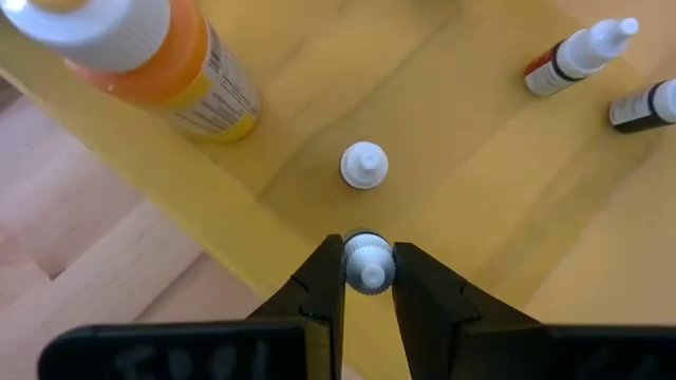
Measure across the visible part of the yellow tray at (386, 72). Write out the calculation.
True size ≈ 26.5 cm
Edges: (97, 153), (650, 153)
Apparent size = 650 - 97 = 553 px
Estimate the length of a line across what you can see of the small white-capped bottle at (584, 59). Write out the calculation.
True size ≈ 1.7 cm
Edges: (573, 35), (591, 73)
Apparent size = sqrt((591 - 573)^2 + (73 - 35)^2) = 42 px
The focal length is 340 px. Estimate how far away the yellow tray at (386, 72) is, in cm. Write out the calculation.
Distance from the camera = focal length * true size / apparent size = 340 * 26.5 / 553 = 16.3 cm
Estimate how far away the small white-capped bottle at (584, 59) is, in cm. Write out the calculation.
Distance from the camera = focal length * true size / apparent size = 340 * 1.7 / 42 = 13.8 cm
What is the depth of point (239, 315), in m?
0.160
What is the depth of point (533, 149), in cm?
16.5
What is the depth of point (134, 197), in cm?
15.9
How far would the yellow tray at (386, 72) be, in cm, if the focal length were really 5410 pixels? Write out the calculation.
Distance from the camera = focal length * true size / apparent size = 5410 * 26.5 / 553 = 259.2 cm
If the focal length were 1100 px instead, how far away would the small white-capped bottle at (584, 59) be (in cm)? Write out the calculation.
Distance from the camera = focal length * true size / apparent size = 1100 * 1.7 / 42 = 44.5 cm
